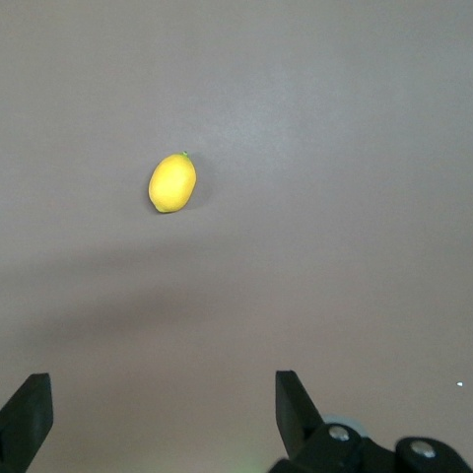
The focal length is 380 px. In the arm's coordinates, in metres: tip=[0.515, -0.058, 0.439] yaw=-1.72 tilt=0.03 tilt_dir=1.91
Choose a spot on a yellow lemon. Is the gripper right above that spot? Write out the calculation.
Yellow lemon: at (172, 183)
Where the gripper would land: (188, 239)
Gap right in the image ≈ -0.019 m
Gap up in the image ≈ 0.086 m
Image right, in the arm's axes = (cos(yaw), sin(yaw)) = (cos(-1.72), sin(-1.72)) = (-0.149, -0.989)
Image up, in the arm's axes = (-sin(yaw), cos(yaw)) = (0.989, -0.149)
Move = gap right * image right + gap up * image up = -0.019 * (-0.149, -0.989) + 0.086 * (0.989, -0.149) = (0.088, 0.006) m
Target = tip + move = (0.515, -0.058) + (0.088, 0.006) = (0.603, -0.052) m
Length of the move = sqrt(0.088^2 + 0.006^2) = 0.088 m
Lined up (within 0.02 m)? 0.088 >= 0.02, so no
